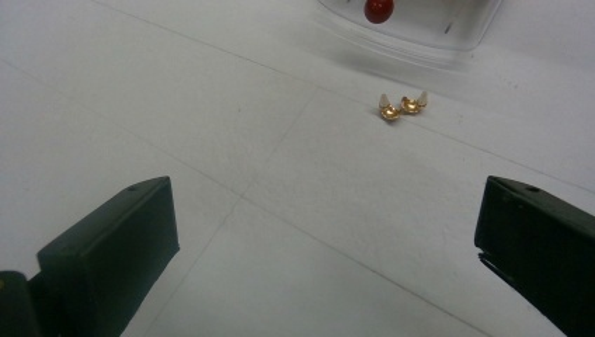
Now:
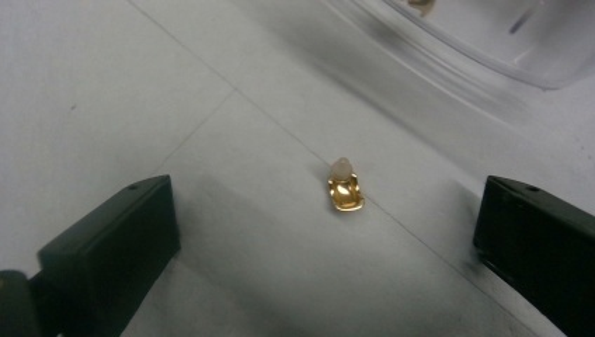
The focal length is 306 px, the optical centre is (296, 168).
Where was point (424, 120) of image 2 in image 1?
[417, 79]
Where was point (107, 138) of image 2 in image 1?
[260, 120]
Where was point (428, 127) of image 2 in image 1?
[420, 82]
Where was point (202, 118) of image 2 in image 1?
[306, 101]
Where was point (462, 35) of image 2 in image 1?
[423, 41]
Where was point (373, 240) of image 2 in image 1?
[409, 134]
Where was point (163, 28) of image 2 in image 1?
[273, 68]
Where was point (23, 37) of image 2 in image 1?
[204, 87]
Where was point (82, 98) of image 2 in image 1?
[242, 106]
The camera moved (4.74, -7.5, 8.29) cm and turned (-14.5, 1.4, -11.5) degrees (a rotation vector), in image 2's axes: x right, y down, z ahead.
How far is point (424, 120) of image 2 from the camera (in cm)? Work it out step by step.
Match in image 1: (417, 79)
Lens distortion: small
With the camera's turn undone = (417, 79) rotated by (14.5, -1.4, 11.5) degrees = (445, 18)
Disparity in y = 18 - 120 = -102 px
Pixels from centre = 18 - 168 = -150 px
Depth = (focal length * move down - pixels from centre * move ahead) / disparity = (306 * (-7.5) - (-150) * 8.29) / (-102) = (-2295 - (-1243.5)) / (-102) = -1051.5 / (-102) = 10.3 cm
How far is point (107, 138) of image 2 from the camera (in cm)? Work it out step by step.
Match in image 1: (260, 120)
Lens distortion: small
With the camera's turn undone = (260, 120) rotated by (14.5, -1.4, 11.5) degrees = (269, 28)
Disparity in x = 269 - 107 = 162 px
Pixels from centre = 269 - 296 = -27 px
Depth = (focal length * move right - pixels from centre * move ahead) / disparity = (306 * 4.74 - (-27) * 8.29) / 162 = (1450.44 - (-223.83)) / 162 = 1674.27 / 162 = 10.3 cm
